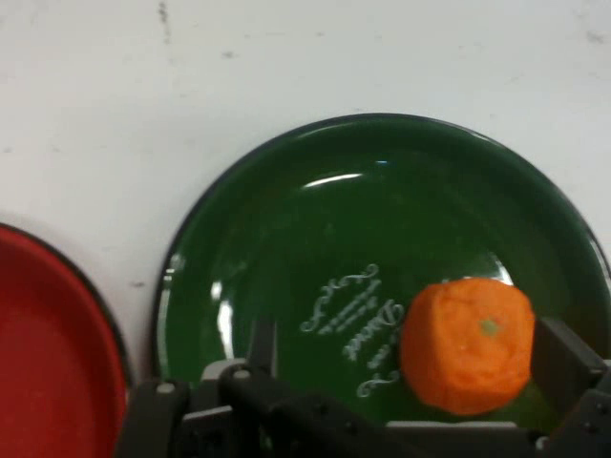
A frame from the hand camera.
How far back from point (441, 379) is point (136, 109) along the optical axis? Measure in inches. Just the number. 5
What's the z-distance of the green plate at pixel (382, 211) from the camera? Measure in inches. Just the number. 13
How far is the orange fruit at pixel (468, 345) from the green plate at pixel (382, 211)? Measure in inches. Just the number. 4
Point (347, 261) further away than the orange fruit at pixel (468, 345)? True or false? true
